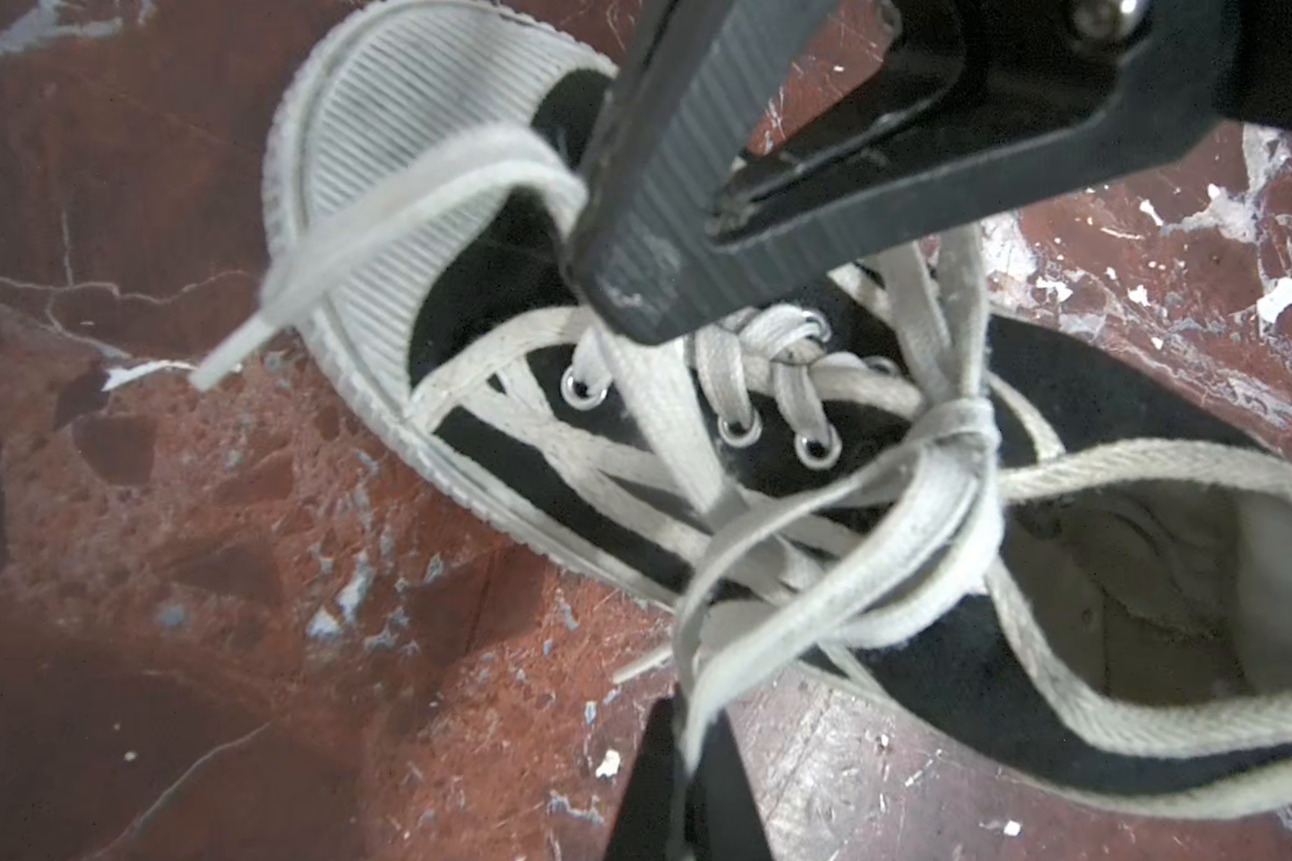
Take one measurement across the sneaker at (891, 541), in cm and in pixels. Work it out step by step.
Real span ≈ 20.6 cm
Edge pixels: (288, 94), (1255, 811)
Apparent span = √((1255 − 288)² + (811 − 94)²) = 1204 px
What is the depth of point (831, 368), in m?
0.104
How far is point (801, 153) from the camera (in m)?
0.083
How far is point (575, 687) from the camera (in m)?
0.147
